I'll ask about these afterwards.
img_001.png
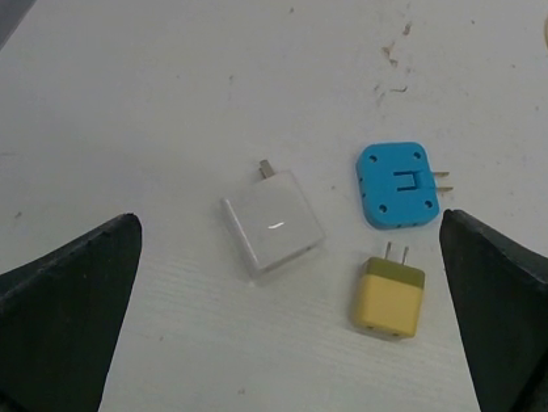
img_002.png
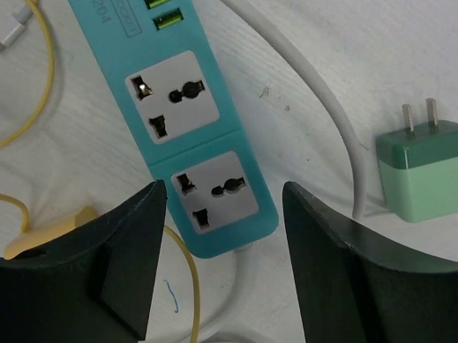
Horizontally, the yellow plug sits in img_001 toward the right.
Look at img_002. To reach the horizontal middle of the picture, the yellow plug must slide right.
